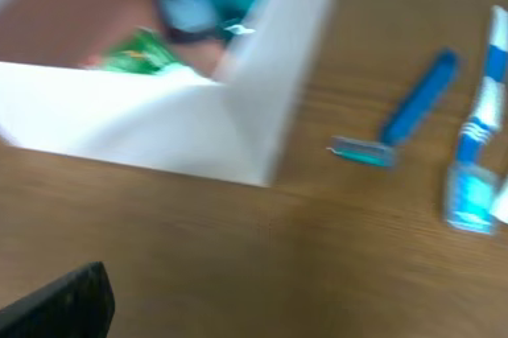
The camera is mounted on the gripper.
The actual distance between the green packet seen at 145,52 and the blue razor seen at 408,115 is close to 19.3 centimeters.
